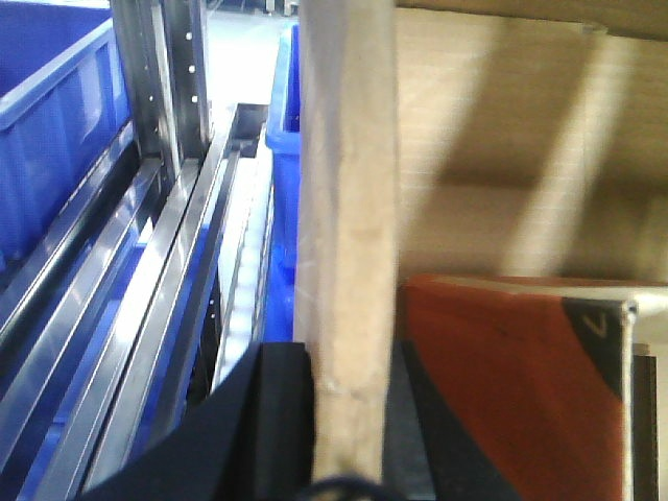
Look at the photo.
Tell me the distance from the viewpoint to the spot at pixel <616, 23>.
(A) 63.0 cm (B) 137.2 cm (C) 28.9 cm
C
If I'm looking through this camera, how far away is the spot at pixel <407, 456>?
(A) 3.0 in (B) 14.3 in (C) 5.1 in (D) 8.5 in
A
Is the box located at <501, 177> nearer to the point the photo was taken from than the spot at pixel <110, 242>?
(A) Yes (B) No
A
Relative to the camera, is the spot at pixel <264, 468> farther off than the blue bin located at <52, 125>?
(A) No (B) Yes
A
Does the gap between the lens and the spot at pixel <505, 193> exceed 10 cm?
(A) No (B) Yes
B
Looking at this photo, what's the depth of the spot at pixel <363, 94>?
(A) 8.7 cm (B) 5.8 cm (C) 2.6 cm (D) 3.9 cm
A
